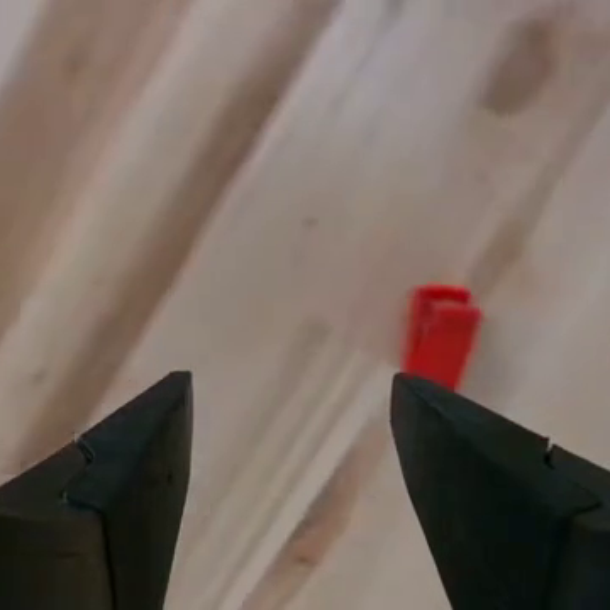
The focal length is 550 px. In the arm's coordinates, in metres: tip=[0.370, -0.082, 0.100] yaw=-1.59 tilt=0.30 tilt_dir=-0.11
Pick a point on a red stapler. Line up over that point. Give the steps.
Red stapler: pixel (439, 332)
Spot straight below the gripper: (263, 348)
Offset right in the picture ≈ 0.058 m
Offset up in the picture ≈ 0.007 m
Picture right, in the arm's axes = (cos(yaw), sin(yaw)) = (cos(-1.59), sin(-1.59)) = (-0.019, -1.000)
Picture up, in the arm's axes = (-sin(yaw), cos(yaw)) = (1.000, -0.019)
Move = offset right × picture right + offset up × picture up = 0.058 × (-0.019, -1.000) + 0.007 × (1.000, -0.019) = (0.006, -0.058) m
Goal = tip + move = (0.370, -0.082) + (0.006, -0.058) = (0.376, -0.140) m
Length of the move = √(0.006² + (-0.058)²) = 0.058 m
Lined up to begin with (within 0.02 m)? 0.058 ≥ 0.02, so no
